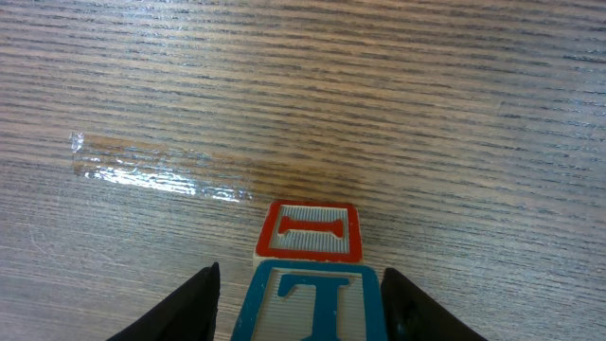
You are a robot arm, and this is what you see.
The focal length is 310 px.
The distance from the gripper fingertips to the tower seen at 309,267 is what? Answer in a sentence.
Measured from the fingertips, the tower seen at 309,267 is 21 mm away.

